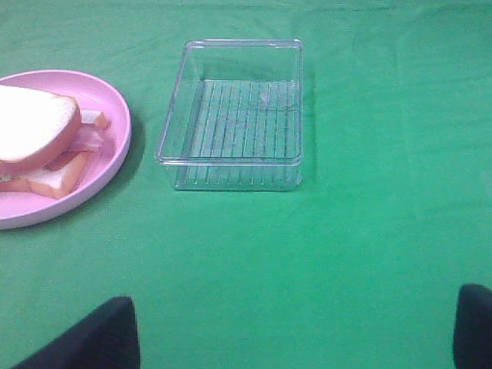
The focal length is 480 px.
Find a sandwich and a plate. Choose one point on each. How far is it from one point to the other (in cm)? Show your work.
Sandwich: at (40, 140), depth ≈ 43.3 cm
Plate: at (5, 211), depth ≈ 44.1 cm
Gap in the image plane ≈ 7.3 cm
Depth gap = 44.1 − 43.3 = 0.8 cm
Distance = √(gap in the image plane² + depth gap²) = √(7.3² + 0.8²) = 7.3 cm
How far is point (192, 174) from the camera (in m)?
0.454
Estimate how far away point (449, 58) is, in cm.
59.2
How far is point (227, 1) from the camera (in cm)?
67.5
